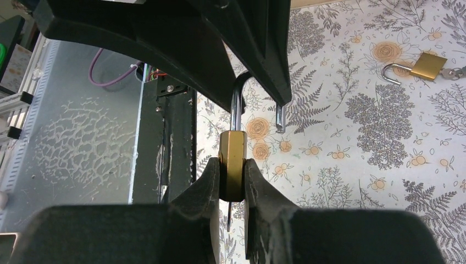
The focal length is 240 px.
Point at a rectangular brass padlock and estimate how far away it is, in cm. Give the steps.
Pixel: (233, 138)
Endpoints: (230, 201), (233, 131)
Size in pixels = √((233 − 230)² + (201 − 131)²) = 70 px
Actual size ≈ 3.8 cm
Depth = focal length × actual size / size in pixels = 240 × 3.8 / 70 = 13.0 cm
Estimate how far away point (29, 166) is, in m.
0.555
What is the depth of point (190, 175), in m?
0.408
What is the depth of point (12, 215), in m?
0.513
